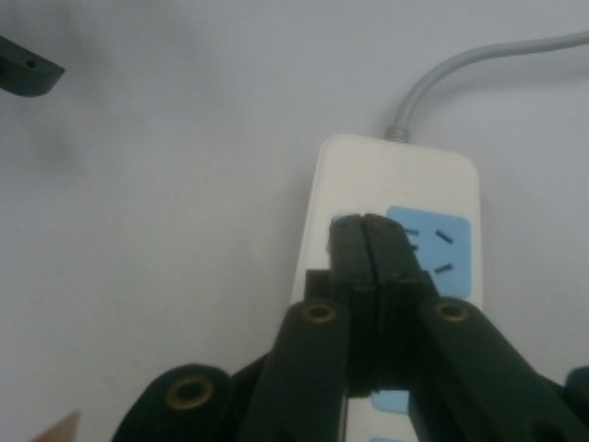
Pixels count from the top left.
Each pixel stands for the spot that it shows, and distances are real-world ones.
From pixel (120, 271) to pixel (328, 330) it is 13.2 cm.
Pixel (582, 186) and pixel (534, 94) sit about 6.4 cm from each other.
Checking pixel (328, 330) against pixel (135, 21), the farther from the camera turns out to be pixel (135, 21).
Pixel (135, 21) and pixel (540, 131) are 24.1 cm apart.
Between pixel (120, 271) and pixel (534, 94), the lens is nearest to pixel (120, 271).
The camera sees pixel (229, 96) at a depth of 21.6 cm.
